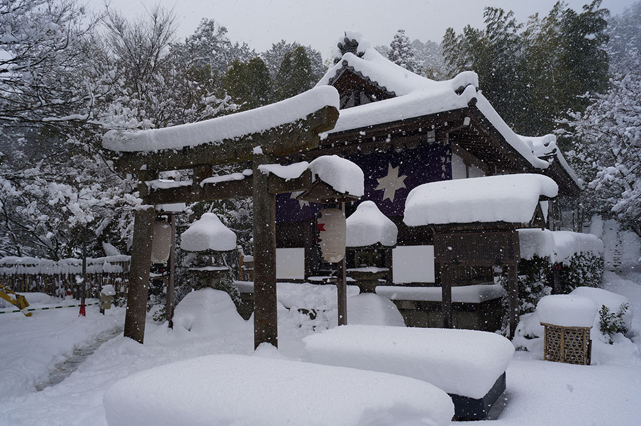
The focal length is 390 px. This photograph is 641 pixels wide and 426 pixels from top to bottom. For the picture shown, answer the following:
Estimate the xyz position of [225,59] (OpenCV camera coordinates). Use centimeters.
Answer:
(-796, -1287, 3316)

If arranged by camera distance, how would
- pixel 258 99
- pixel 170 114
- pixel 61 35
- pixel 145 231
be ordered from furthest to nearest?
pixel 258 99 > pixel 170 114 > pixel 145 231 > pixel 61 35

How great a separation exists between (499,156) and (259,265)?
8586 millimetres

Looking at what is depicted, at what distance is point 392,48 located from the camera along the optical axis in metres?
29.6

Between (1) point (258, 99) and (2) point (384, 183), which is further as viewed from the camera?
(1) point (258, 99)

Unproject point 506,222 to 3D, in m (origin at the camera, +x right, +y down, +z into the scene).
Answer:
(3.02, 0.15, 6.38)

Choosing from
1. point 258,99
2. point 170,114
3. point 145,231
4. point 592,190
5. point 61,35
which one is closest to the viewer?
point 61,35

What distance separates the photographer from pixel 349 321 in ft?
25.5

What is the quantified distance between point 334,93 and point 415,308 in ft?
16.7

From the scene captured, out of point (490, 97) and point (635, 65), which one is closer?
point (635, 65)

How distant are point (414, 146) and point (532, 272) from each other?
12.2 ft

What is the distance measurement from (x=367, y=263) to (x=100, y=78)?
860 centimetres

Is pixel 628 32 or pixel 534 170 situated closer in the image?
pixel 534 170

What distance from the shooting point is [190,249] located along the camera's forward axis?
10023 mm

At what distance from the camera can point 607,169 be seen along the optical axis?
1130cm

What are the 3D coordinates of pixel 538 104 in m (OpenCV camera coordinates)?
(13.51, -6.68, 24.38)

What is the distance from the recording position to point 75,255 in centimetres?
1650

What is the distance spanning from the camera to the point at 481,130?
877 cm

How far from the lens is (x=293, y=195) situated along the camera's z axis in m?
10.9

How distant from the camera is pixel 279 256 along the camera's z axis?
11.4 meters

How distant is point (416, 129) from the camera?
8758mm

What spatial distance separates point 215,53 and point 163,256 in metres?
26.6

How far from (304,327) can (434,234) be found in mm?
3883
